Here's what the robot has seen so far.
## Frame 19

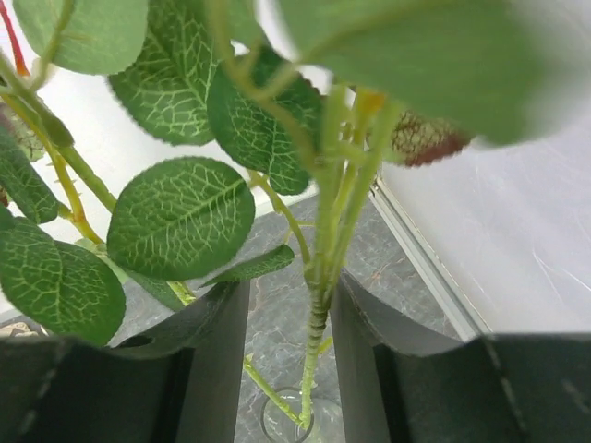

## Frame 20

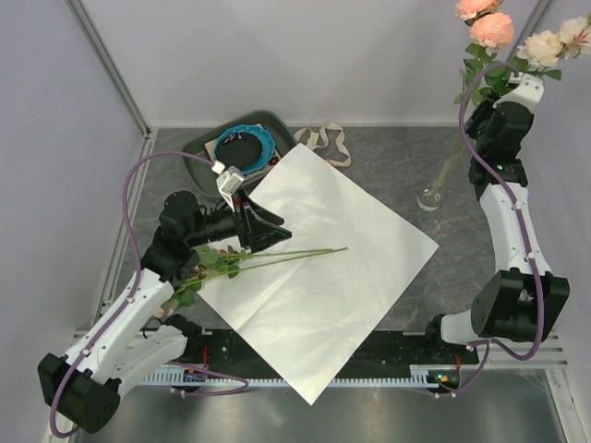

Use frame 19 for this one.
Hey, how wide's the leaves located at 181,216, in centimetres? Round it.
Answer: 4
